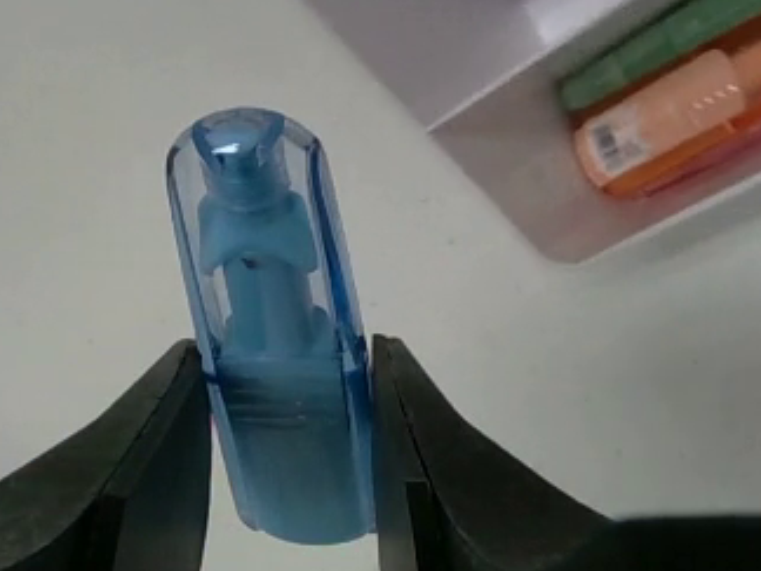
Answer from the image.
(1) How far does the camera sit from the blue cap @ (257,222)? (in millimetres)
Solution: 124
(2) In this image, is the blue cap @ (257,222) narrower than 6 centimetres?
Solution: Yes.
